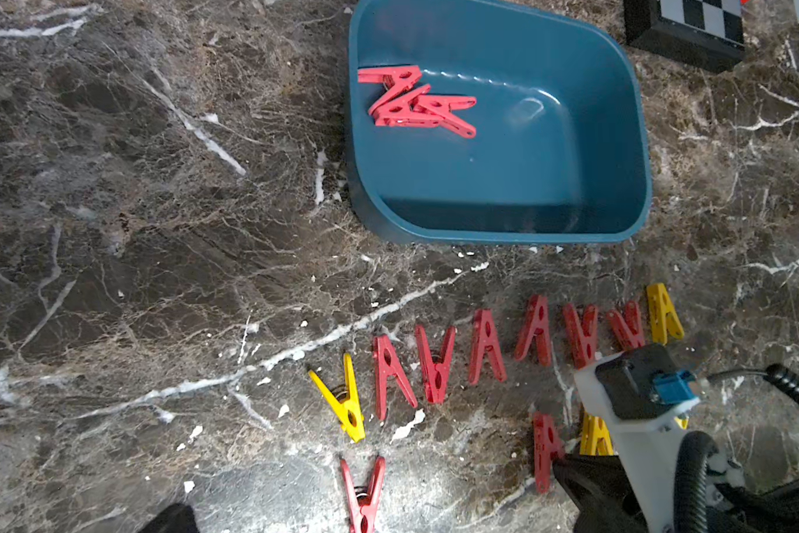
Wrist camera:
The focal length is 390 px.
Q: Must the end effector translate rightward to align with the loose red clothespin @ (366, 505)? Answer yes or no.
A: no
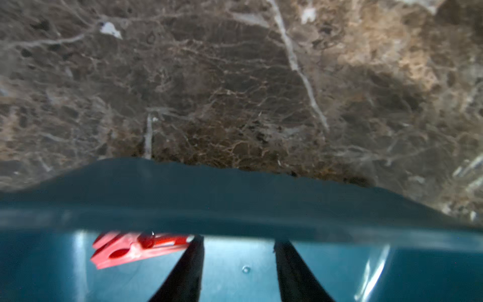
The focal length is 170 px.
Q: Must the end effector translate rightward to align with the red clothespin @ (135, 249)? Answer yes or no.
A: no
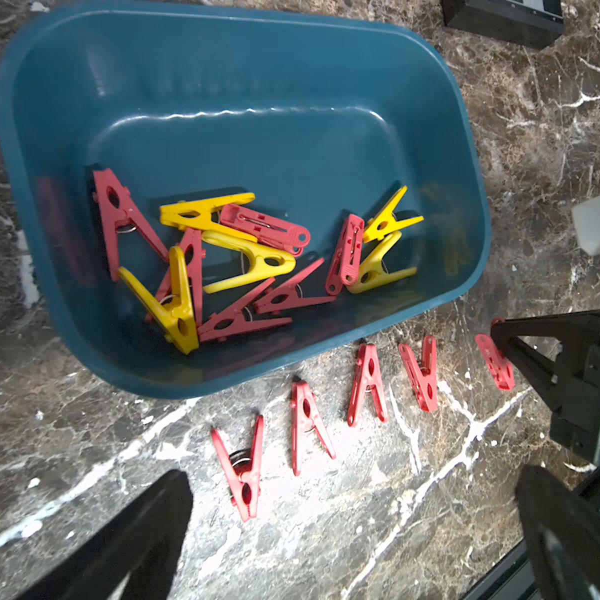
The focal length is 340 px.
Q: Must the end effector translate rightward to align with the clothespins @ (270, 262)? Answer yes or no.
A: no
